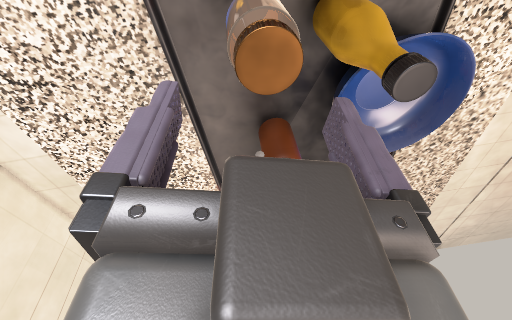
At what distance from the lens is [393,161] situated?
0.364 feet

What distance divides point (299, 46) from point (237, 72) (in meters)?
0.054

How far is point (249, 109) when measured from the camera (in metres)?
0.356

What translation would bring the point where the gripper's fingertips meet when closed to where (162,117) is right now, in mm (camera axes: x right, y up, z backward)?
(-45, -13, 40)

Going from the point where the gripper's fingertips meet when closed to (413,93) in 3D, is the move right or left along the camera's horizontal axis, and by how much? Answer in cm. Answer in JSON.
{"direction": "right", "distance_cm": 10.7}

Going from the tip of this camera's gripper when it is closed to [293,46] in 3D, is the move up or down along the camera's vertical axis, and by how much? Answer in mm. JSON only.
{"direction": "up", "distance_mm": 57}

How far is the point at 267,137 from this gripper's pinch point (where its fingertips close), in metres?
0.183

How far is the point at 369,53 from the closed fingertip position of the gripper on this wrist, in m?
0.106

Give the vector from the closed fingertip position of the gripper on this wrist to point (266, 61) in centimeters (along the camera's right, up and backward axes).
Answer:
(0.8, 4.7, -4.2)

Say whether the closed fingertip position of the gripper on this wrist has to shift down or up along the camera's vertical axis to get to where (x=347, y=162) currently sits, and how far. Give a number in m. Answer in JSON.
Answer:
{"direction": "down", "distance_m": 0.034}

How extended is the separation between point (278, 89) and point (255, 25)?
54mm

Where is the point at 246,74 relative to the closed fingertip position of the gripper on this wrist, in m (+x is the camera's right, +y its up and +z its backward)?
(-0.009, 0.039, -0.048)

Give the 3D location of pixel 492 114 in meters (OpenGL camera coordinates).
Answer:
(0.422, 0.081, -0.429)

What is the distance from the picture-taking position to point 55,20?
26.3cm

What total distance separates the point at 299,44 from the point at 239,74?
0.175 feet

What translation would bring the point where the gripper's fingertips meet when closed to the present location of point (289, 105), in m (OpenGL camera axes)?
(0.049, 0.048, -0.204)

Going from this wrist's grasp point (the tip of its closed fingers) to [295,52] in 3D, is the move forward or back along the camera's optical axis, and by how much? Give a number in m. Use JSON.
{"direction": "forward", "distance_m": 0.039}

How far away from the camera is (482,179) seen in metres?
2.225

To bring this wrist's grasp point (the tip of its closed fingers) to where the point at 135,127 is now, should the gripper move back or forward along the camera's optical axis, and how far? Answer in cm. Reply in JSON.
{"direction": "back", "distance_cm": 4.8}

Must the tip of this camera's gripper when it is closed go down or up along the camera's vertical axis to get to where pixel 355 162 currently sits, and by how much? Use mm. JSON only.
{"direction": "down", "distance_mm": 34}
